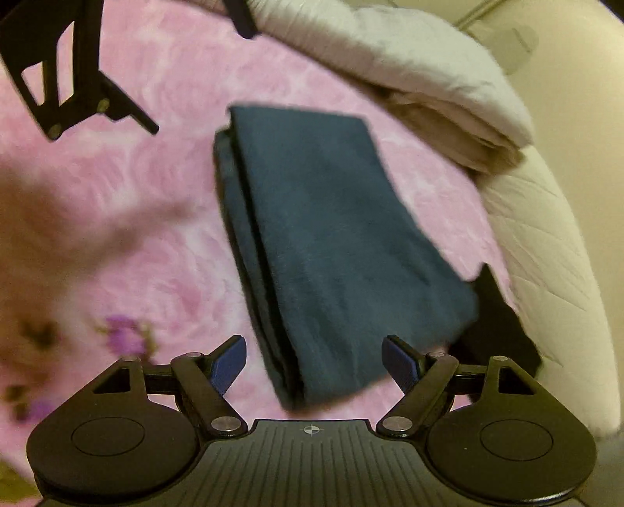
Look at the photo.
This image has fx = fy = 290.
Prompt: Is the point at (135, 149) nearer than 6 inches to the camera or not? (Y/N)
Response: N

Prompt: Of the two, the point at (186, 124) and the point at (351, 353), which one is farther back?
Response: The point at (186, 124)

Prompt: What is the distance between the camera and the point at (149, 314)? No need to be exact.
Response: About 8 inches

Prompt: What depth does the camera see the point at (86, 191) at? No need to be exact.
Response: About 8 inches

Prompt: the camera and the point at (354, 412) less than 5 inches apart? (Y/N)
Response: N

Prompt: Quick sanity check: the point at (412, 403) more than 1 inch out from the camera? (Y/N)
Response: Y

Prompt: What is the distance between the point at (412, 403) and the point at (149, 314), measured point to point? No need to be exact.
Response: About 8 inches

